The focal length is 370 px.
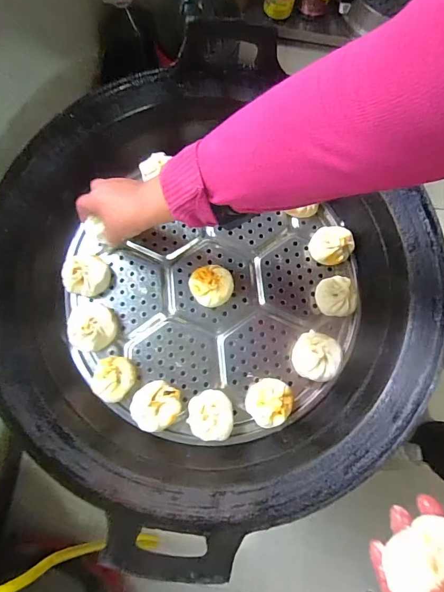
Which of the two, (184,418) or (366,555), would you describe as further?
(366,555)

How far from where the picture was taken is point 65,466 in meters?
0.427

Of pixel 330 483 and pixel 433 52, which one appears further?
pixel 330 483

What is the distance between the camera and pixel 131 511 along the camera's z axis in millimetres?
421

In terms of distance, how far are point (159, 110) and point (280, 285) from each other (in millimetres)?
314

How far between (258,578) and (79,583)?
478 millimetres

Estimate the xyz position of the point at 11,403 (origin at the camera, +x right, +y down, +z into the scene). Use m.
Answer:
(-0.245, 0.124, 0.433)

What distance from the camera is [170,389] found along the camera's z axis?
51.3 cm

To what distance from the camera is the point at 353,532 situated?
3.728 ft

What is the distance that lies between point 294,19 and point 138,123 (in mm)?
1072

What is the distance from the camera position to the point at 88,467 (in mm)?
434

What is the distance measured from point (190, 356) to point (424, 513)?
13.11 inches

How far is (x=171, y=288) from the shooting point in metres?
0.564

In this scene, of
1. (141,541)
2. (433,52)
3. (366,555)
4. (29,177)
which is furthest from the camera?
(366,555)

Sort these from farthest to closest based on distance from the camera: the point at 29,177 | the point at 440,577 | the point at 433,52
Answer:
the point at 29,177, the point at 440,577, the point at 433,52

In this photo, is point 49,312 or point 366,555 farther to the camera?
point 366,555

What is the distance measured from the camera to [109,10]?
1.030 meters

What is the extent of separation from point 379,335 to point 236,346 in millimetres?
214

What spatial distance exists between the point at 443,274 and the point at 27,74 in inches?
36.10

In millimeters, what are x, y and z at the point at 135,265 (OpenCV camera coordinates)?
(-133, -48, 567)

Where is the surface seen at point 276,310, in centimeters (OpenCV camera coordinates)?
(8.1, 2.0, 56.3)

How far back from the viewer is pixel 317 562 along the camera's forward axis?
1.106m

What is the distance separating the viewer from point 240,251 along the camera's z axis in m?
0.578
